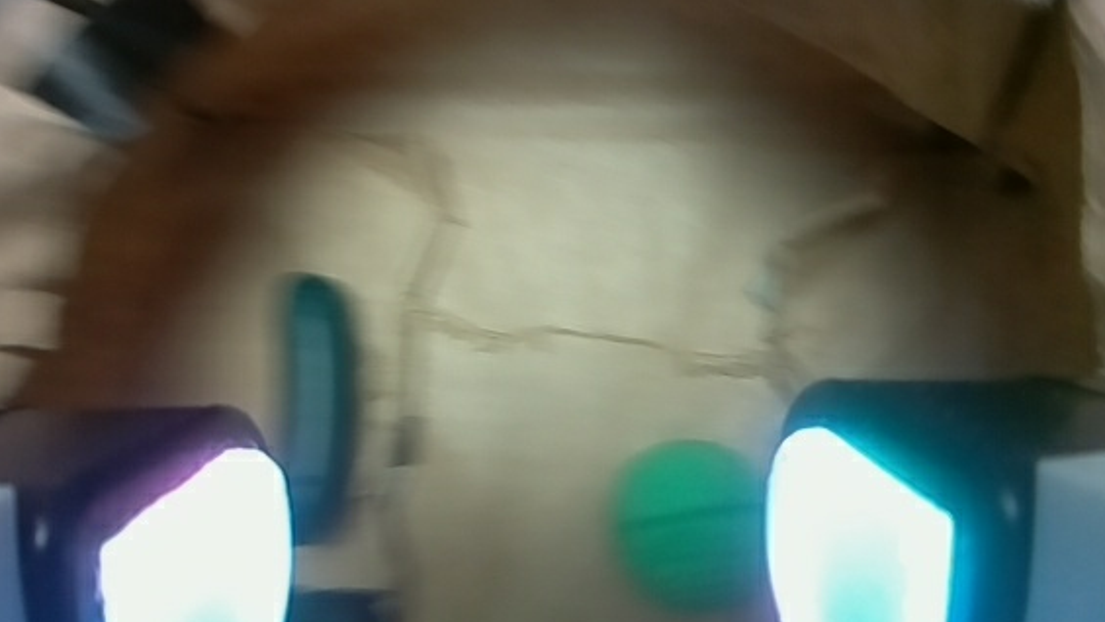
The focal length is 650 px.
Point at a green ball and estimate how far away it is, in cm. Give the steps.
Pixel: (687, 527)
Endpoints: (687, 441), (687, 611)
Span in the image = 611 - 441 = 170 px
Actual span ≈ 3.9 cm
Distance from the camera = focal length * actual span / span in the image = 650 * 3.9 / 170 = 14.9 cm
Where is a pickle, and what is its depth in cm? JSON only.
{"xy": [315, 398], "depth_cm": 17.7}
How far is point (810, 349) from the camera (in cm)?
17.6
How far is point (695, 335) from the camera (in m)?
0.183
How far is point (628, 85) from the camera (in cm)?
19.8
